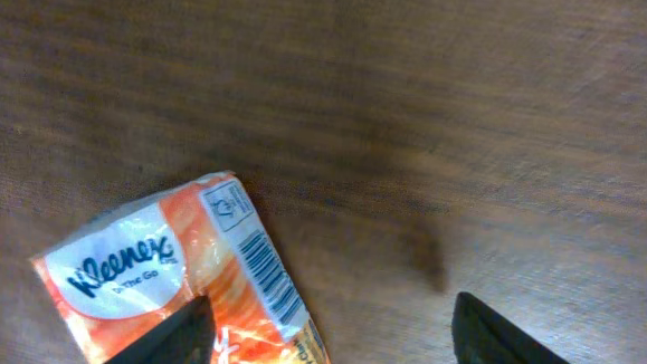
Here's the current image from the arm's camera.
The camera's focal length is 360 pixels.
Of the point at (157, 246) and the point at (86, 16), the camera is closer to the point at (157, 246).
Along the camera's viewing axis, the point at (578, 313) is 100 millimeters out.
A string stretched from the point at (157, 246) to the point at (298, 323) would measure 40 millimeters.
